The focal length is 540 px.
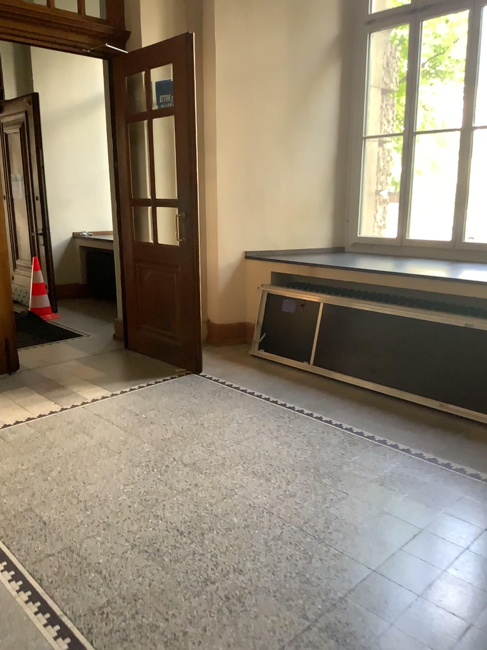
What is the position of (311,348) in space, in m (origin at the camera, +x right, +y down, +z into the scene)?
(0.60, 0.26, 4.65)

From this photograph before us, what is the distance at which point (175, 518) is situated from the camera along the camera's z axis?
2.51 m

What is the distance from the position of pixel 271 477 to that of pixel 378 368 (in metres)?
1.67

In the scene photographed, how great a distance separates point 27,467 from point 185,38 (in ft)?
10.6

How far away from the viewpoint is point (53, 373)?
14.6 ft

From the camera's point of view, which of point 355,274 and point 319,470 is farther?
point 355,274

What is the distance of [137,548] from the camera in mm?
2285

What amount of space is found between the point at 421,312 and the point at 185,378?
1.93 meters

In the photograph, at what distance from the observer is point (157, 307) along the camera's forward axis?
4.80 meters

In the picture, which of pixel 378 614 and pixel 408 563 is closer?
pixel 378 614

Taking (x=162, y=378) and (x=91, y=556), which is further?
(x=162, y=378)

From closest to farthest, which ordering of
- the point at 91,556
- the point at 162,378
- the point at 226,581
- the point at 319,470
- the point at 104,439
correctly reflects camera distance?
1. the point at 226,581
2. the point at 91,556
3. the point at 319,470
4. the point at 104,439
5. the point at 162,378

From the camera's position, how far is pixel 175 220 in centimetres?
447

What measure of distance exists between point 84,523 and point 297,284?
299 centimetres

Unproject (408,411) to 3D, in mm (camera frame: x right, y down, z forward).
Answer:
(1157, 651, 3758)

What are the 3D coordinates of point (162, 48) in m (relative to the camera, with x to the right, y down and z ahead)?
(-0.62, -2.10, 4.20)

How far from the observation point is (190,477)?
9.44 ft

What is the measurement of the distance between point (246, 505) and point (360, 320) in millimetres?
2146

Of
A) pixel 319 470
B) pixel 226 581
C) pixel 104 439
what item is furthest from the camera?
pixel 104 439

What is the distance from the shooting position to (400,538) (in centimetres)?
236

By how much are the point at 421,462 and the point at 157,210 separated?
9.72ft

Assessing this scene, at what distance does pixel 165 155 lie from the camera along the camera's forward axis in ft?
14.9

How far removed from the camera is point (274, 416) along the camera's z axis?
370 cm
